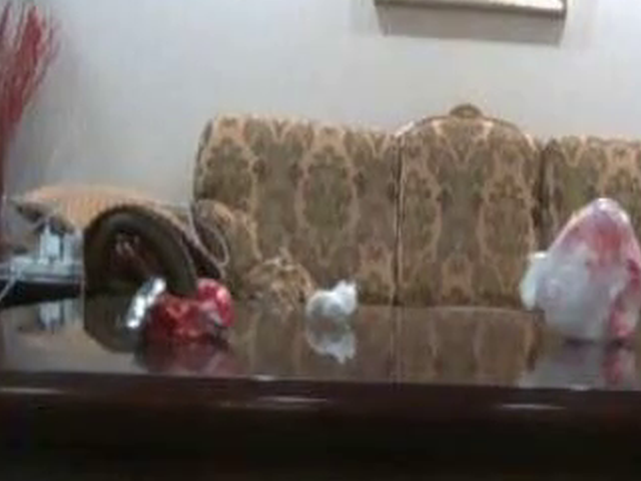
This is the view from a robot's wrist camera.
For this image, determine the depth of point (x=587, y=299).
approximately 80.4 centimetres
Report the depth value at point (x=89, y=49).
approximately 279.4 centimetres
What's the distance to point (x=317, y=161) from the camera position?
approximately 240.8 centimetres
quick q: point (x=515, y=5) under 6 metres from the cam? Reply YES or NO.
YES
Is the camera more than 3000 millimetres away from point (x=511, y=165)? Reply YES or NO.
NO
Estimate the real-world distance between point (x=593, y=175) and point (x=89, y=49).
approximately 201.2 centimetres
